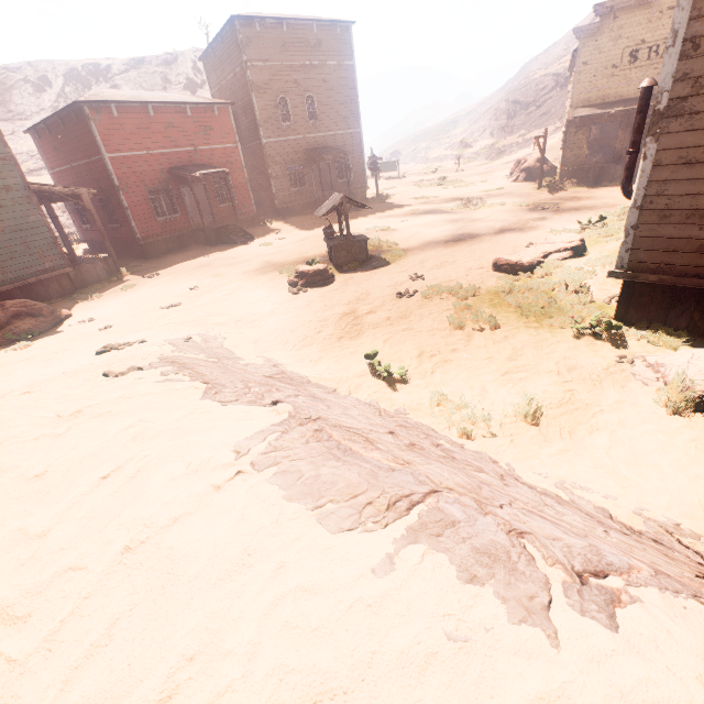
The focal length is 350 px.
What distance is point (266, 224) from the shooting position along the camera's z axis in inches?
898

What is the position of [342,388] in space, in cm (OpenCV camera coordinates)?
(-16, 62, 589)

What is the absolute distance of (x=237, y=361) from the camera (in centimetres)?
646

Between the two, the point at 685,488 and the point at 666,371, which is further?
the point at 666,371

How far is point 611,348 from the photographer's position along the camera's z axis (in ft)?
19.8

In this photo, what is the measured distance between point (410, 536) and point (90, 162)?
76.7ft

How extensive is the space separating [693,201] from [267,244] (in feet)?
52.1

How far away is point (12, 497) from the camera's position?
149 cm

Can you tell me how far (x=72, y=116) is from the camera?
653 inches

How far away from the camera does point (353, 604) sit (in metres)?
0.97

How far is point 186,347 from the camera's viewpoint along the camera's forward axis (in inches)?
245

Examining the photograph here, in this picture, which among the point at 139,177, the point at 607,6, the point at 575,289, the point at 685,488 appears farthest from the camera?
the point at 607,6

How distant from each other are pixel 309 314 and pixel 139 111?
54.3 feet

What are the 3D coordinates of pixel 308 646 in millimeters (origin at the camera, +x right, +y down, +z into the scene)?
(-108, 735, 879)

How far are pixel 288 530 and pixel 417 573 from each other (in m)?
0.44

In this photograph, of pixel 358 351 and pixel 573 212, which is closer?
pixel 358 351

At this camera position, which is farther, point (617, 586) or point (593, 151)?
point (593, 151)

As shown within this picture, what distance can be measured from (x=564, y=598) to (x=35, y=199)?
18929 millimetres

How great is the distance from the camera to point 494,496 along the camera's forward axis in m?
1.73

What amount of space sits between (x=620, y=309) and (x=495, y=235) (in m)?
8.07

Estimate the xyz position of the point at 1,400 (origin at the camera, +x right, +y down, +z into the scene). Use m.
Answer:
(-2.42, 0.34, 2.43)

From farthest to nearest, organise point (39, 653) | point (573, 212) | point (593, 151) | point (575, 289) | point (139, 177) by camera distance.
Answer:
point (593, 151) > point (139, 177) > point (573, 212) > point (575, 289) > point (39, 653)

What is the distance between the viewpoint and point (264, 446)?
1.74 m
